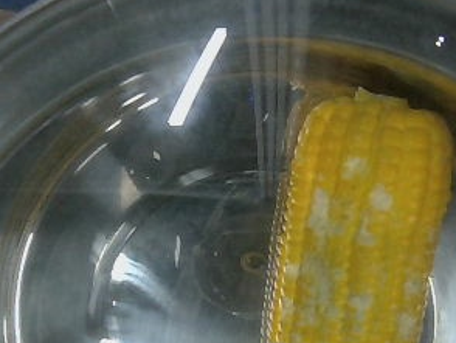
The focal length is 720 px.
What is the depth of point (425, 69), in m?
0.20
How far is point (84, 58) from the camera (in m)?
0.19
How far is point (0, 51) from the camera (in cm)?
18.2
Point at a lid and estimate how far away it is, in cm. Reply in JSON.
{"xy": [58, 239], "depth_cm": 26.8}
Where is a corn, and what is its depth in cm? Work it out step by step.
Location: (363, 204)
Edges: (280, 221), (433, 253)
Span in the image = √((433 − 280)² + (253 − 221)²) = 156 px
True span ≈ 4.9 cm
Distance = focal length × true span ÷ span in the image = 720 × 4.9 ÷ 156 = 22.6 cm
